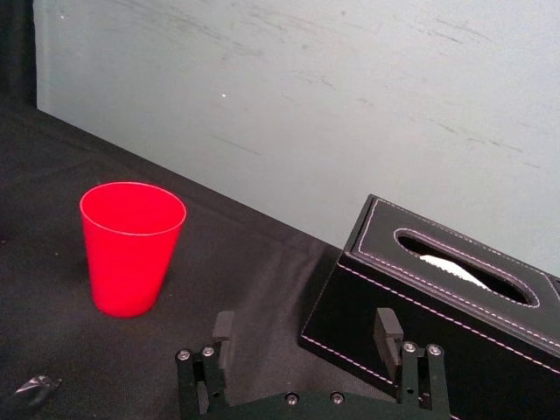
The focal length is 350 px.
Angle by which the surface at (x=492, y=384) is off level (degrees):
90
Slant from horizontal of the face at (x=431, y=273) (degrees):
1
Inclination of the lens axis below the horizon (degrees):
28
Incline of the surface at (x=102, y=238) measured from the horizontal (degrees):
83
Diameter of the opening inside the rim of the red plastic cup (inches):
2.5
